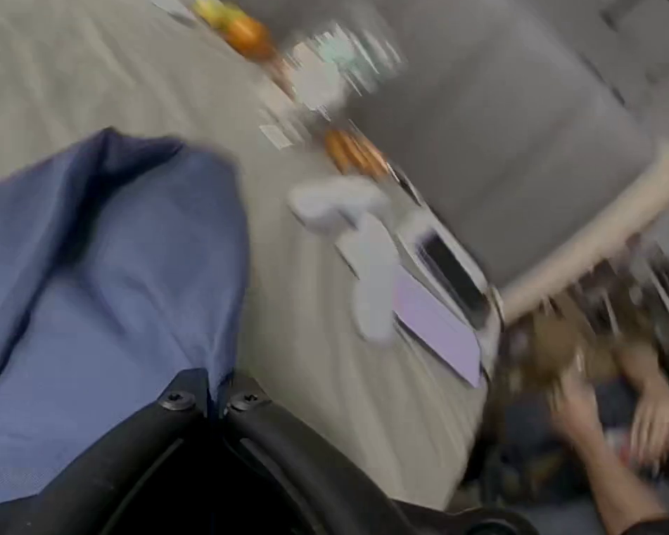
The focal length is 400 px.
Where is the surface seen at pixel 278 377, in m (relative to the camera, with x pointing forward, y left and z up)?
(0.320, 0.041, -0.090)

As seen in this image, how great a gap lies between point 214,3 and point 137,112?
0.455 m

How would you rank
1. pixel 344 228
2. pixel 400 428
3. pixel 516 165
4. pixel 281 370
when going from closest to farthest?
pixel 281 370 < pixel 400 428 < pixel 344 228 < pixel 516 165

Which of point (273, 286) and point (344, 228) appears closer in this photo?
point (273, 286)

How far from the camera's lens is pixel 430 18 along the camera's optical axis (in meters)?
0.617

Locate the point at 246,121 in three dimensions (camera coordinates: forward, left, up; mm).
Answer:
(517, 116, 201)

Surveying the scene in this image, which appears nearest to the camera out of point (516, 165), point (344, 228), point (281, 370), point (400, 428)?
point (281, 370)

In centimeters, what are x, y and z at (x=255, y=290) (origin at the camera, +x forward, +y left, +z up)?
(35.5, 7.0, -2.1)

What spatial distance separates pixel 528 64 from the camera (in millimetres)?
590

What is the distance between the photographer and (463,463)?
41.9 centimetres

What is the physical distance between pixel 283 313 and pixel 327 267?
0.325 feet

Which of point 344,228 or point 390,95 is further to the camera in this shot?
point 390,95

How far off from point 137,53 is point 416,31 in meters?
0.481

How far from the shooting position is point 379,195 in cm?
52.5

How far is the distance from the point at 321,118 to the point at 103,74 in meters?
0.309

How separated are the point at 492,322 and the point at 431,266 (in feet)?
0.497

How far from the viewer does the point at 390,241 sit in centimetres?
47.6

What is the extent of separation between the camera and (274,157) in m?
0.504

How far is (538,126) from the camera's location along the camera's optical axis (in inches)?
24.42

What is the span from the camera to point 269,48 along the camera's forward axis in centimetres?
66.9

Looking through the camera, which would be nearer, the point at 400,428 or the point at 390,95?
the point at 400,428

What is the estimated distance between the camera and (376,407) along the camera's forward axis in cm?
37.6

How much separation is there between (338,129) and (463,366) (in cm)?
43.3
